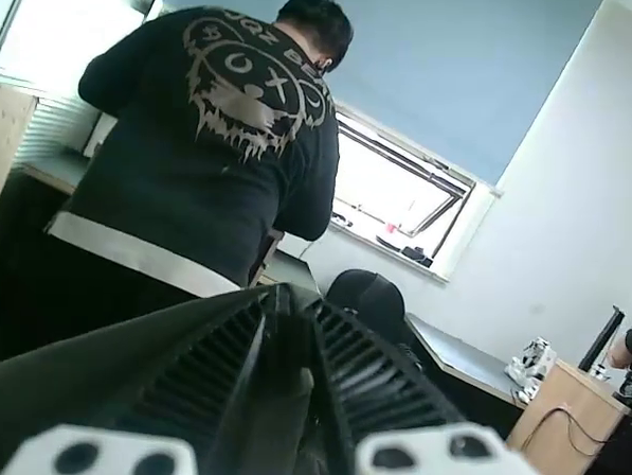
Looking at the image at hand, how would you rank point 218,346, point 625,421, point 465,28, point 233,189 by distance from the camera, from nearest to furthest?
1. point 218,346
2. point 233,189
3. point 625,421
4. point 465,28

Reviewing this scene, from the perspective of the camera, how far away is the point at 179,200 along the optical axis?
0.942 m

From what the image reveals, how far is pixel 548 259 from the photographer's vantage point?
2.549m

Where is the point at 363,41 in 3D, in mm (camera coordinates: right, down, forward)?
(224, -917, 2235)

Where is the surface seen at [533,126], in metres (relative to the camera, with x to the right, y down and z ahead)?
(1.089, -0.555, 2.392)

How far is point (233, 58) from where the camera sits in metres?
0.939

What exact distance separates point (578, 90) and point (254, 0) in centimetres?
163.5

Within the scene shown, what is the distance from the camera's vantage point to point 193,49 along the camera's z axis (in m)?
0.932

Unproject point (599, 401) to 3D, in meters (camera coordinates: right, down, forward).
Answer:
(0.874, 0.504, 1.477)

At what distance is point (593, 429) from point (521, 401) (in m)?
0.491

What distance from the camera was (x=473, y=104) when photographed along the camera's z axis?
2.329m

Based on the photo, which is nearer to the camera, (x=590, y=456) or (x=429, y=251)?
(x=590, y=456)

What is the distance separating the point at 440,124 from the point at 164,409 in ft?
7.932

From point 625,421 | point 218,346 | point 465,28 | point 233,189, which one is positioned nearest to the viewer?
point 218,346

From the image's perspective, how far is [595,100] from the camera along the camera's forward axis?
94.23 inches

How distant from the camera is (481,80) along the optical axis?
7.565 ft

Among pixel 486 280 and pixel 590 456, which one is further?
pixel 486 280

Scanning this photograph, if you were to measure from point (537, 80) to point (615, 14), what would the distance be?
1.667 ft

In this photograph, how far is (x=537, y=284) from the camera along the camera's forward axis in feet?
8.433

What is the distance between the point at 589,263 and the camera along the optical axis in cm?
256.6

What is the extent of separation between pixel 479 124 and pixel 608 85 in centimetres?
69.1

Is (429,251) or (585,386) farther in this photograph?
(429,251)

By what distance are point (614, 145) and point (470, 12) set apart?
1.020m
